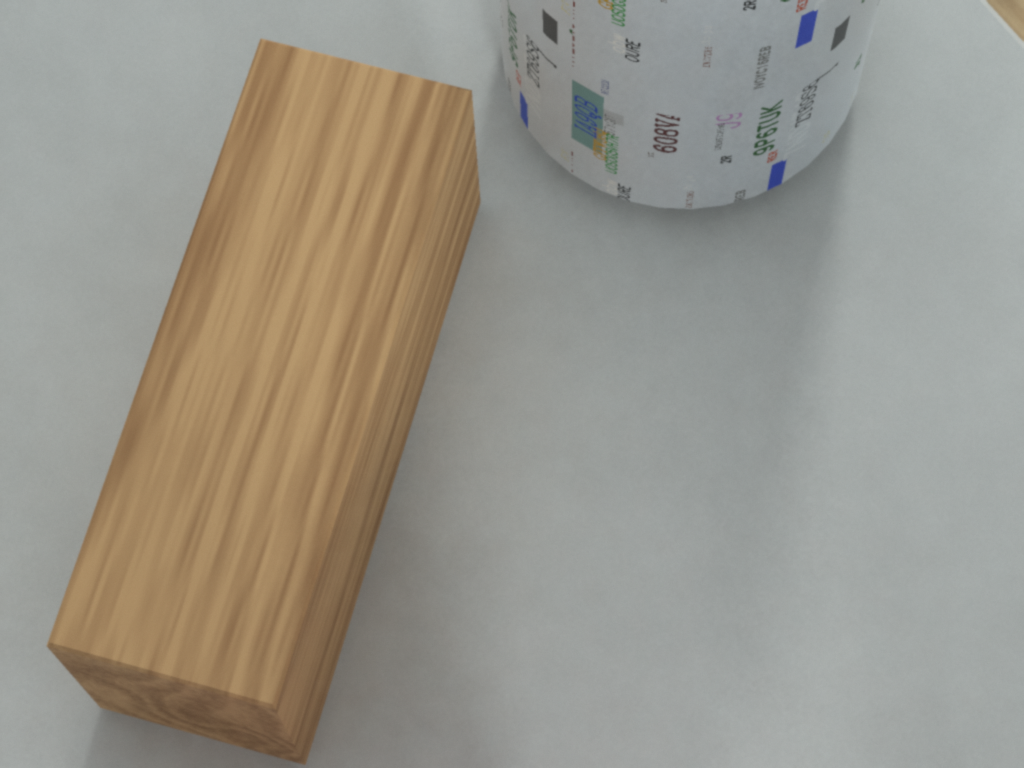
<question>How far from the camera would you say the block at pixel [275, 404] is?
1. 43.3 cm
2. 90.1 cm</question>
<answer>1. 43.3 cm</answer>
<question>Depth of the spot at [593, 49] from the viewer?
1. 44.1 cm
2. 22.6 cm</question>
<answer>1. 44.1 cm</answer>
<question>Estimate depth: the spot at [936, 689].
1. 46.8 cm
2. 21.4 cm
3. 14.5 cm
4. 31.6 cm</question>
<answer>1. 46.8 cm</answer>
